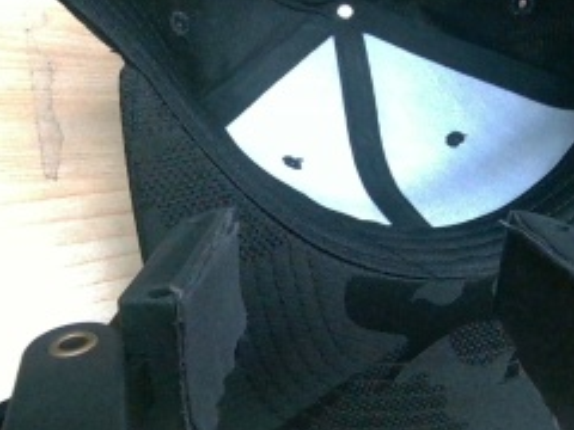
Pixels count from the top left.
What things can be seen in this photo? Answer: A dark cap showing its inside with white panels, the gripper's black jaws, and a pale wooden surface.
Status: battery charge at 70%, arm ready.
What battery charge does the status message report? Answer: The battery charge is reported as 70%.
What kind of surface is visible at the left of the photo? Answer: Light-coloured wood
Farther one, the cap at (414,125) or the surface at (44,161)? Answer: Comparing the surface at (44,161) and the cap at (414,125), the more distant object is the cap at (414,125).
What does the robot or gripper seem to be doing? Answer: It seems to be reaching to grasp the brim of a dark cap.
